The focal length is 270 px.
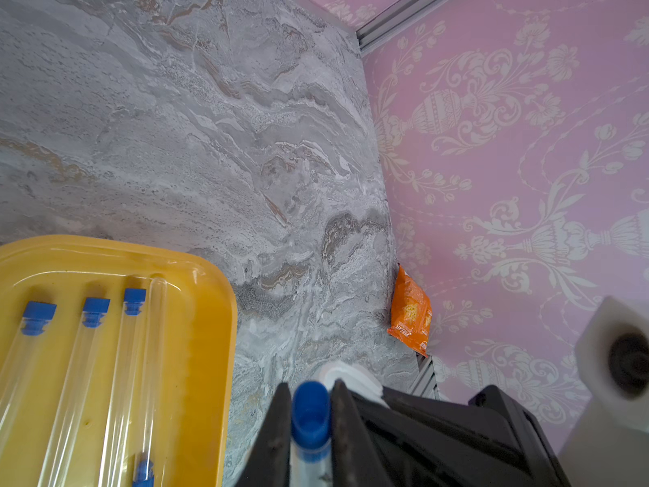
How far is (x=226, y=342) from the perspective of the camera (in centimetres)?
22.9

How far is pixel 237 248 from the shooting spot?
312 mm

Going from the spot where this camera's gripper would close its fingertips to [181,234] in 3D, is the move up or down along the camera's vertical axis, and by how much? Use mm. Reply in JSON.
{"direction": "up", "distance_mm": 57}

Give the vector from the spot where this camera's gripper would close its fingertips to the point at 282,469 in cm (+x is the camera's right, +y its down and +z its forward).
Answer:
(-0.5, -0.1, -3.3)

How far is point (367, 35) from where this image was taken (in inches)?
23.87

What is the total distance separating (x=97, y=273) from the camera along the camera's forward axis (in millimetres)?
209

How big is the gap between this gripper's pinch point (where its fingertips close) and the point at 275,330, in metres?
0.26

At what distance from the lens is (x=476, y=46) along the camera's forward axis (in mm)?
521

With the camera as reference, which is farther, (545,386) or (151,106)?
(545,386)

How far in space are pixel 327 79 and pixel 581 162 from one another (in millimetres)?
443

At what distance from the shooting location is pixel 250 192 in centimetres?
33.2

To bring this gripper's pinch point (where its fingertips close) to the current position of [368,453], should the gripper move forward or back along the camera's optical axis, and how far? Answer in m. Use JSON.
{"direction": "back", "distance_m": 0.030}

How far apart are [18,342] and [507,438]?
28.8cm

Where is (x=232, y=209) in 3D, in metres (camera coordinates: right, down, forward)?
(-0.108, -0.037, 0.312)

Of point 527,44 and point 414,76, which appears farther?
point 414,76

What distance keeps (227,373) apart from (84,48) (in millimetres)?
283

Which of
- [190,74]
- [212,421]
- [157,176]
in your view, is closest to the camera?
[212,421]

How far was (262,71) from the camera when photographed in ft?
1.20

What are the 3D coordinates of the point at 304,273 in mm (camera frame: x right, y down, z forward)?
(-30, 40, 393)

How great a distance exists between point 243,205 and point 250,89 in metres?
0.14

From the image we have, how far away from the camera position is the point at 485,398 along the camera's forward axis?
0.15m

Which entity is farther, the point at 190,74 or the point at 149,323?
the point at 190,74

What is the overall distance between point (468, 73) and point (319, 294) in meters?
0.49

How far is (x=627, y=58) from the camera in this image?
419mm

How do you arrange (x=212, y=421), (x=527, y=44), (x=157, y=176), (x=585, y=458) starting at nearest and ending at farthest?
(x=585, y=458) < (x=212, y=421) < (x=157, y=176) < (x=527, y=44)

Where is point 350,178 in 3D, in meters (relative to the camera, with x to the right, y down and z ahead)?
(0.046, -0.113, 0.503)

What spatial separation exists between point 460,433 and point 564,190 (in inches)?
21.20
